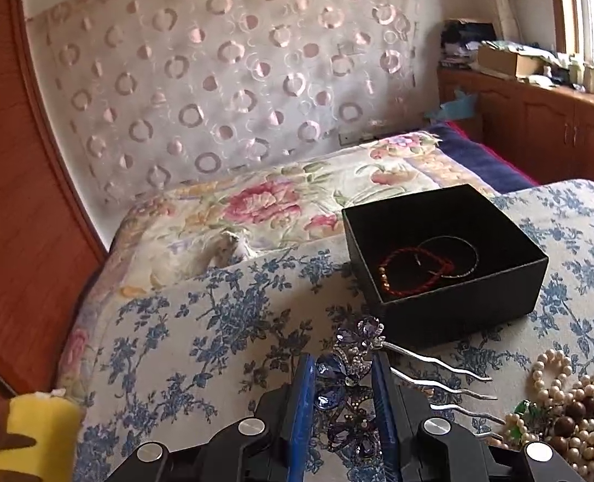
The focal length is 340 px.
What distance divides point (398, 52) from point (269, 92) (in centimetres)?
84.2

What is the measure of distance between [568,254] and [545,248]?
0.026 metres

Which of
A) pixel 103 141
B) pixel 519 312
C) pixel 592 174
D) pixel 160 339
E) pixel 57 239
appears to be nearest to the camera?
pixel 519 312

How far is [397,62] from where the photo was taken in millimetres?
1863

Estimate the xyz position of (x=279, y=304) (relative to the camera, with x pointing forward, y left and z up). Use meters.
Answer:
(0.297, 0.016, -0.056)

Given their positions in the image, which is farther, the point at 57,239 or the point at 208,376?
the point at 57,239

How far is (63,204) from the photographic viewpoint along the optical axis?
990mm

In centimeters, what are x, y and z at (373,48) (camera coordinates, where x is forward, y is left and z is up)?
(181.0, -42.4, 120.8)

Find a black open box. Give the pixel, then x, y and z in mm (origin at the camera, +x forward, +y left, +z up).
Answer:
[446, 256], at (279, -132, -12)

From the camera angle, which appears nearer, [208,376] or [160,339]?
[208,376]

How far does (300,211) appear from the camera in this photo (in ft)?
3.428

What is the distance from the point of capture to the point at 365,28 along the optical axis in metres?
1.736

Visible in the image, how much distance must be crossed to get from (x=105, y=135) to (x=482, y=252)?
2159 millimetres

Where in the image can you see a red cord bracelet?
(416, 267)

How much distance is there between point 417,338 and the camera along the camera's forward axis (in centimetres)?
20.9

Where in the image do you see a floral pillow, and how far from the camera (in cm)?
(263, 201), 116.7 cm

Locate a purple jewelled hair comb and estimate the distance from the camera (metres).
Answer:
(353, 377), 0.117 metres

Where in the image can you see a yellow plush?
(17,481)

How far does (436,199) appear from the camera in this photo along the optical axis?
0.955ft

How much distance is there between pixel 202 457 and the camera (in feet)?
0.219

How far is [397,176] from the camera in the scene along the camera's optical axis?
110.1 centimetres

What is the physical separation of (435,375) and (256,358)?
0.136 metres
